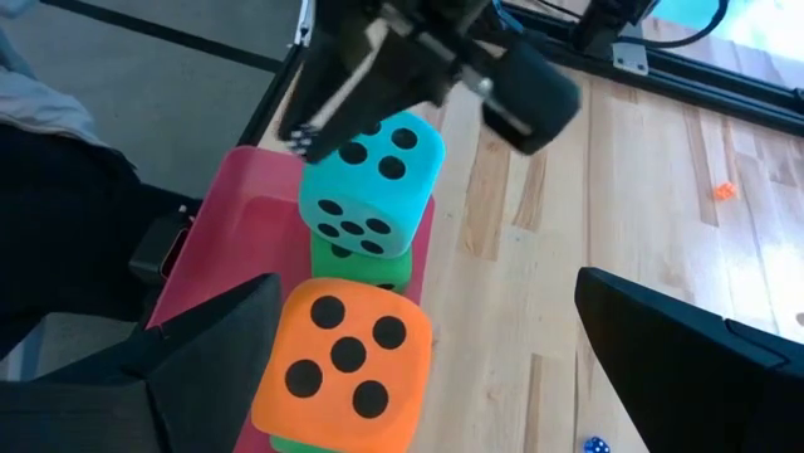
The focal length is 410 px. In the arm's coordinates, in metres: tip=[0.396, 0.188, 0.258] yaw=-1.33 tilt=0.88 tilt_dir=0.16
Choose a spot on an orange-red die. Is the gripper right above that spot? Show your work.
Orange-red die: at (346, 359)
Where the gripper would land: (401, 368)
Gap right in the image ≈ -0.027 m
Gap up in the image ≈ 0.004 m
Image right, in the arm's axes = (cos(yaw), sin(yaw)) = (cos(-1.33), sin(-1.33)) = (0.238, -0.971)
Image up, in the arm's axes = (-sin(yaw), cos(yaw)) = (0.971, 0.238)
Move = gap right × image right + gap up × image up = -0.027 × (0.238, -0.971) + 0.004 × (0.971, 0.238) = (-0.003, 0.027) m
Goal = tip + move = (0.396, 0.188) + (-0.003, 0.027) = (0.393, 0.215) m
Distance to move = √((-0.003)² + 0.027²) = 0.027 m
Lined up (within 0.02 m)? 0.027 ≥ 0.02, so no
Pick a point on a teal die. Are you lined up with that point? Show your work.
Teal die: at (374, 189)
Where the gripper would land: (401, 368)
Gap right in the image ≈ -0.016 m
Gap up in the image ≈ 0.101 m
Image right, in the arm's axes = (cos(yaw), sin(yaw)) = (cos(-1.33), sin(-1.33)) = (0.238, -0.971)
Image up, in the arm's axes = (-sin(yaw), cos(yaw)) = (0.971, 0.238)
Move = gap right × image right + gap up × image up = -0.016 × (0.238, -0.971) + 0.101 × (0.971, 0.238) = (0.094, 0.040) m
Goal = tip + move = (0.396, 0.188) + (0.094, 0.040) = (0.490, 0.228) m
Distance to move = √(0.094² + 0.040²) = 0.102 m
Lined up (within 0.02 m)? 0.102 ≥ 0.02, so no
